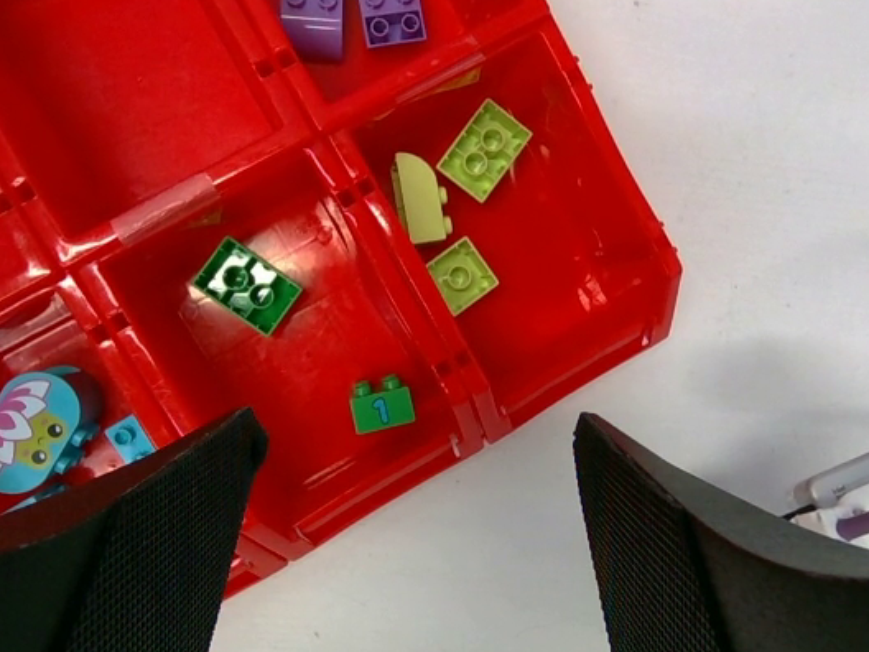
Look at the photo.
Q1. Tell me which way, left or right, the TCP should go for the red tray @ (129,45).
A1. left

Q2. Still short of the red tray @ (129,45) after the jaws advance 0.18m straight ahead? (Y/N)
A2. Y

